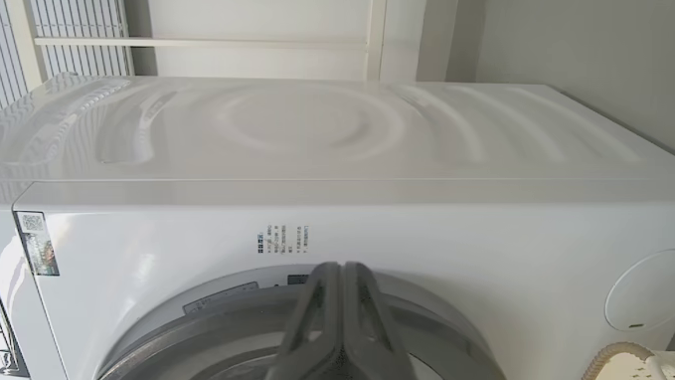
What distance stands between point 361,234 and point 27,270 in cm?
28.9

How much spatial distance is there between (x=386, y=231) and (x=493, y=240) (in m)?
0.10

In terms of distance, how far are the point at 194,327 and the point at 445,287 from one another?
0.767 feet

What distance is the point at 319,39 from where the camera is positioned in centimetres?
113.8

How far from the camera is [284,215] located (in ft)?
1.37

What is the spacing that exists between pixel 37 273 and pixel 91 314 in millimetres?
60

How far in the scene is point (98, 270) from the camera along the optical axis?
0.41 meters

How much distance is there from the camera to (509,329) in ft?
1.64

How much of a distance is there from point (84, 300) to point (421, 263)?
1.000 feet

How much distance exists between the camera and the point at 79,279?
411 mm

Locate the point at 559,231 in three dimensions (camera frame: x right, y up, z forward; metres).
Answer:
(0.202, -0.038, 0.449)

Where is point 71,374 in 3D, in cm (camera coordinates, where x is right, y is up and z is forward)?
(-26.2, -18.2, 46.3)

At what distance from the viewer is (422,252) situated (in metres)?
0.45

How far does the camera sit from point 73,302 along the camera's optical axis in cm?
42.2

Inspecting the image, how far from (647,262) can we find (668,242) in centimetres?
2.6

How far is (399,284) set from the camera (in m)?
0.44

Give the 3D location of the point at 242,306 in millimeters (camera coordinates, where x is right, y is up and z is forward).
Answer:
(-81, -99, 405)

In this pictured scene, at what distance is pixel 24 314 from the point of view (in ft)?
1.40
